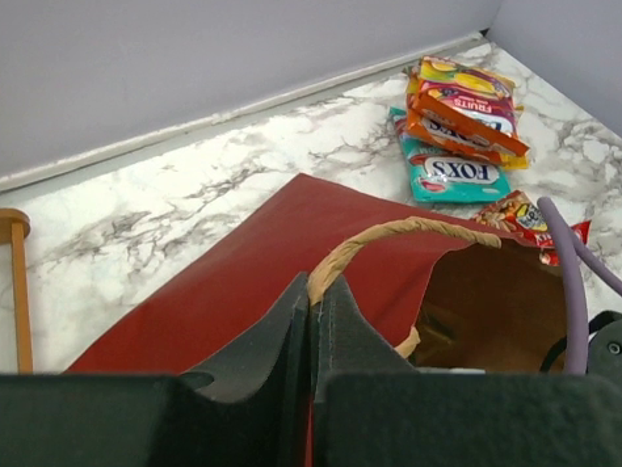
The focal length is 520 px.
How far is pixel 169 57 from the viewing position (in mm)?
565

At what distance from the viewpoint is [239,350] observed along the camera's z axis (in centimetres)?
9.0

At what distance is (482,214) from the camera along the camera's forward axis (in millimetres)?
581

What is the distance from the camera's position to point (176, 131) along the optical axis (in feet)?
2.056

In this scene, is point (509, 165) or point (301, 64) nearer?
point (509, 165)

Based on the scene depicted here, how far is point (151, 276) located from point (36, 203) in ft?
0.488

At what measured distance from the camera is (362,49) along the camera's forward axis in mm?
746

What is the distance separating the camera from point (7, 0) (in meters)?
0.429

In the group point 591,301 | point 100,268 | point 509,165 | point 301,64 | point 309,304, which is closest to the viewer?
point 309,304

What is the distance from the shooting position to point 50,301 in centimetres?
47.4

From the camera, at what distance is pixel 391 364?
8.2cm

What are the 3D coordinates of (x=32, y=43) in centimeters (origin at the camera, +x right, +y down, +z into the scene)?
(-24.9, -17.0, 46.8)

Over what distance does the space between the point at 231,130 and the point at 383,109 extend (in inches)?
8.56

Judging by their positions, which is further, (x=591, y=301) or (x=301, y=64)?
(x=301, y=64)

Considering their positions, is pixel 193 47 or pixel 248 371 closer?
pixel 248 371

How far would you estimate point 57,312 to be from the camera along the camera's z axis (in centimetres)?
46.8

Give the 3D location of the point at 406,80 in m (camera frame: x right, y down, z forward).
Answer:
(0.144, -0.231, 0.763)

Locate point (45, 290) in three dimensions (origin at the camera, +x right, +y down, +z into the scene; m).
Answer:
(-0.240, 0.052, 0.480)

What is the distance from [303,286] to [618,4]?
2.726 feet

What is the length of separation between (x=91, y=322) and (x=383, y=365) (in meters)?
0.441

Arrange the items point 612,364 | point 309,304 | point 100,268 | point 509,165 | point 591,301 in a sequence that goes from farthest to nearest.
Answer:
point 509,165
point 591,301
point 100,268
point 612,364
point 309,304

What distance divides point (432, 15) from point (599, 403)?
855mm
